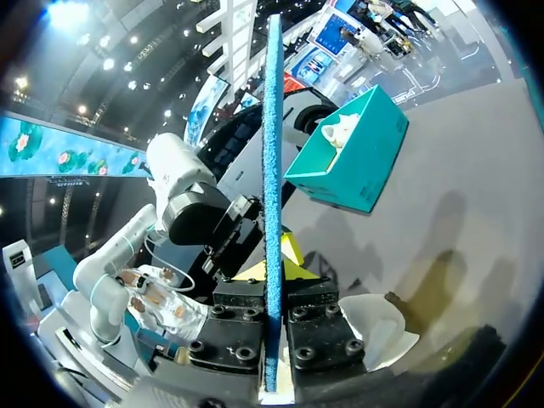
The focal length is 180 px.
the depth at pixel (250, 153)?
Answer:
Looking through the camera, pixel (250, 153) is about 2.51m away.
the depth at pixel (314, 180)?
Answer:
Looking through the camera, pixel (314, 180) is about 0.43m away.
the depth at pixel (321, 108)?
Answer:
Looking through the camera, pixel (321, 108) is about 2.60m away.
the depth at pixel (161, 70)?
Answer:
Looking through the camera, pixel (161, 70) is about 3.81m away.
